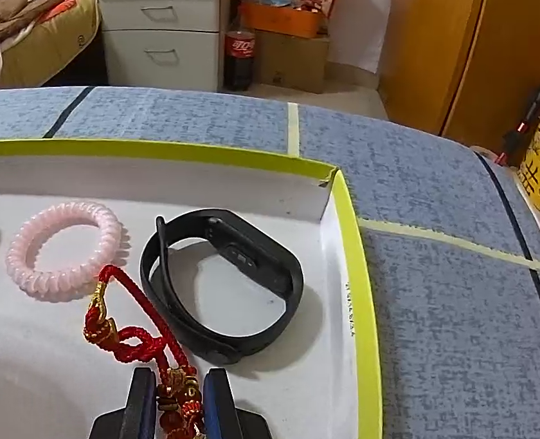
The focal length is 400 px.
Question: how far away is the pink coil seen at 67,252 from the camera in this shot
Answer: About 0.157 m.

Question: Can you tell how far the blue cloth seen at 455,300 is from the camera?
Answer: About 0.175 m.

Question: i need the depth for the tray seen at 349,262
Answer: About 0.149 m.

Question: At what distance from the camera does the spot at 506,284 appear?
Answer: About 0.190 m.

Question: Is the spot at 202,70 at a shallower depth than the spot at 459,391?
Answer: No.

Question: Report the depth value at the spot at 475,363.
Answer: About 0.152 m.

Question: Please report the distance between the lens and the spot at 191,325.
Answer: About 0.126 m.

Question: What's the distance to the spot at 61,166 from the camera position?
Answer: About 0.176 m.

